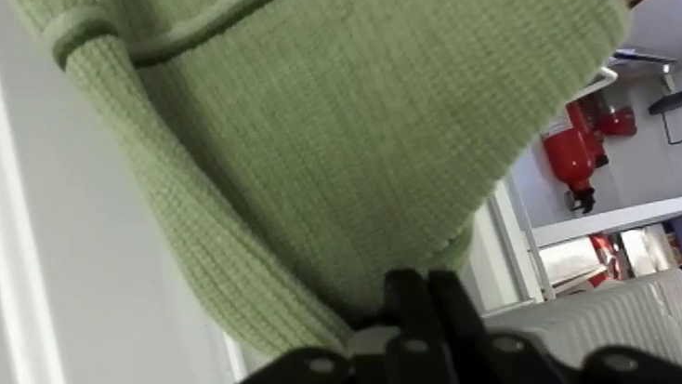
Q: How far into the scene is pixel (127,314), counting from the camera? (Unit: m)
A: It's roughly 0.246 m from the lens.
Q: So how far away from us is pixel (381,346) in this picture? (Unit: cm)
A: It's 14.3 cm away.
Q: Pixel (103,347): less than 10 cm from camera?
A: nope
